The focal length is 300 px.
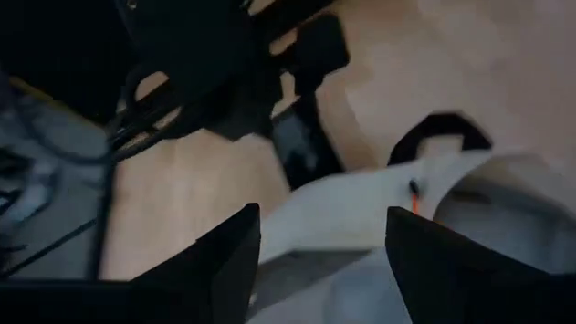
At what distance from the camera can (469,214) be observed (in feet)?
0.838

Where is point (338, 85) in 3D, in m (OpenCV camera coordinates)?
(0.067, -0.103, 0.397)

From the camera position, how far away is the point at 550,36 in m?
0.285

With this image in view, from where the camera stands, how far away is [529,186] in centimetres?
24.2

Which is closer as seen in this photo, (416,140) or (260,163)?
(416,140)

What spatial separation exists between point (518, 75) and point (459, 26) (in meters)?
0.097

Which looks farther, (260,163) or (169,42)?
(260,163)

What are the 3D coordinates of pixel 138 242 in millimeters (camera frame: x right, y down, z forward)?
(-242, 130, 474)

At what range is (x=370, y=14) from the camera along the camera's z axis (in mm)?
424

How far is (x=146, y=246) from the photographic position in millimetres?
459

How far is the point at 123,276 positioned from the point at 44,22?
103.3cm

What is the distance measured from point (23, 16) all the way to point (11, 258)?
10.482 ft

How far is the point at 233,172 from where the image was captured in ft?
1.402

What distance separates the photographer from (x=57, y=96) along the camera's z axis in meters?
1.299

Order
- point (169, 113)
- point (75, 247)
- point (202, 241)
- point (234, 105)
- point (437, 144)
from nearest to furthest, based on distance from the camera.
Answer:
point (202, 241) → point (234, 105) → point (437, 144) → point (169, 113) → point (75, 247)

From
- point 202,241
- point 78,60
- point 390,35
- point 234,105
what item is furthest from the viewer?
point 78,60

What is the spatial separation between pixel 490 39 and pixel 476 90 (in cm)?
6.6

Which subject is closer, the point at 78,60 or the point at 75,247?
the point at 78,60

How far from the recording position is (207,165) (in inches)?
18.25

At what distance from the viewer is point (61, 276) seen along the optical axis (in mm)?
2407

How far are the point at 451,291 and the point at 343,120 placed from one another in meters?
0.315

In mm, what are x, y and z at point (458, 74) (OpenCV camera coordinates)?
(184, -94, 316)

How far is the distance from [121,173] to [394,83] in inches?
21.07
